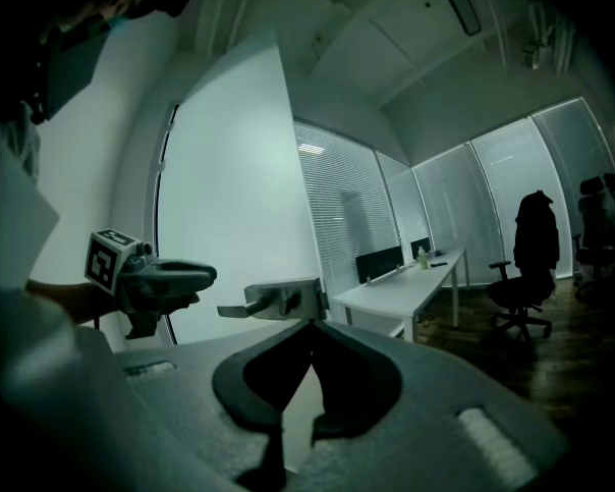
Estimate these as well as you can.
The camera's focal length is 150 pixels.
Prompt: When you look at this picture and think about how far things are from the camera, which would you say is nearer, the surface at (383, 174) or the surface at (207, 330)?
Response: The surface at (207, 330)

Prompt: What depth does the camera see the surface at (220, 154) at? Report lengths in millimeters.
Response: Approximately 831 millimeters

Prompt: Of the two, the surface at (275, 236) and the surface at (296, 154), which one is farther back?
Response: The surface at (296, 154)

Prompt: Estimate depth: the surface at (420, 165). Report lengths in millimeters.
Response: Approximately 2183 millimeters

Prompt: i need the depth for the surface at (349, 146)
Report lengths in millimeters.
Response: Approximately 1499 millimeters

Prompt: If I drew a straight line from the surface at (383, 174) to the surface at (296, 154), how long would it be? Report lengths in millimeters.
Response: Approximately 1236 millimeters

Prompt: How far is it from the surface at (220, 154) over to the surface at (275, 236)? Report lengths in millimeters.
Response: Approximately 660 millimeters

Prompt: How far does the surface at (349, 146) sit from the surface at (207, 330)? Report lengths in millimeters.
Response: Approximately 2052 millimeters

